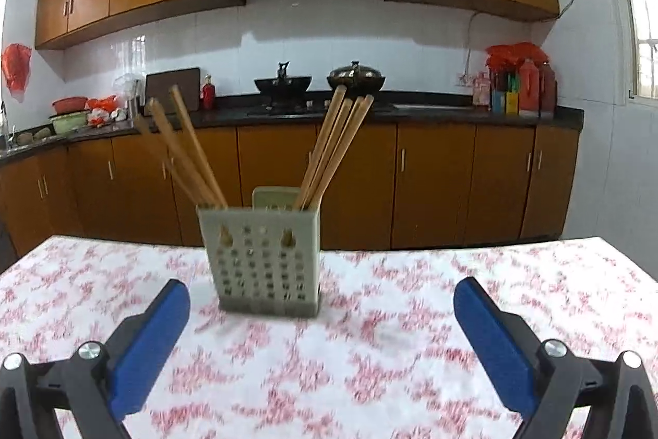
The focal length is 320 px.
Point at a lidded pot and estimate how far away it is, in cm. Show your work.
Position in the image: (357, 77)
Edge pixels: (332, 70), (380, 89)
Size in the image = √((380 − 332)² + (89 − 70)²) = 52 px
Real size ≈ 27.7 cm
Depth = focal length × real size / size in the image = 320 × 27.7 / 52 = 170.5 cm
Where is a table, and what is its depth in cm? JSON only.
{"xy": [507, 287], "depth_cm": 40.5}
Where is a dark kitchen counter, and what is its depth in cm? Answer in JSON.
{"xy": [429, 112], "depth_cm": 154.5}
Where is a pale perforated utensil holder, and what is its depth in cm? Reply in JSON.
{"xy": [267, 266], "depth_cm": 35.2}
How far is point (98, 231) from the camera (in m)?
1.665
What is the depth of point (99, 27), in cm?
159.4
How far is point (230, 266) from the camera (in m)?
0.355
